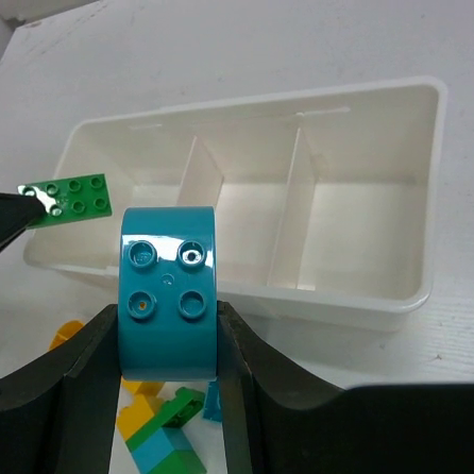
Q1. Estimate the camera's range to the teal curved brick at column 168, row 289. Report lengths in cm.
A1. About 13.4 cm

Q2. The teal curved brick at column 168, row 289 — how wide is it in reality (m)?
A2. About 0.031 m

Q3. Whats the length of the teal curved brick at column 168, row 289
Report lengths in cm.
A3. About 5.9 cm

